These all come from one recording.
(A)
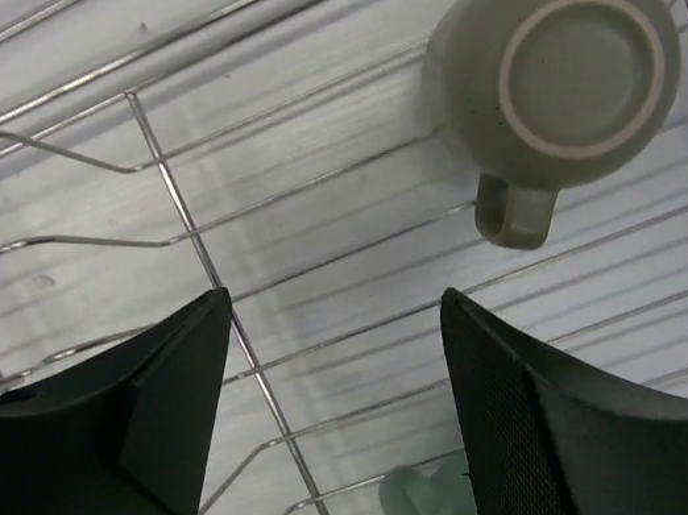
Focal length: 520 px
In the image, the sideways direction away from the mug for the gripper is left.
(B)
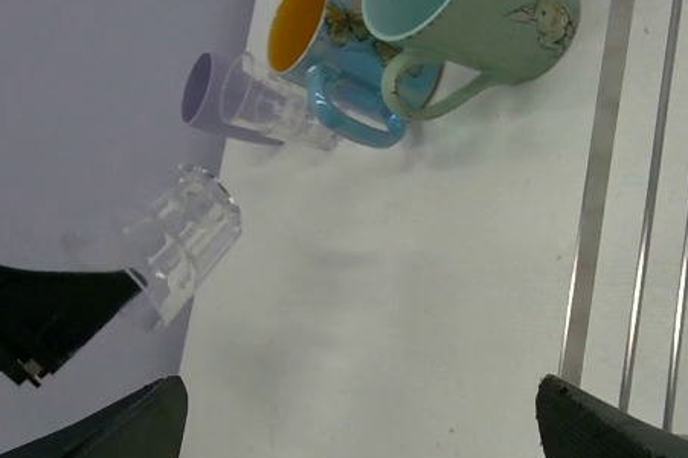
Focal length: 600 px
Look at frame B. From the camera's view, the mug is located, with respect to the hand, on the right.
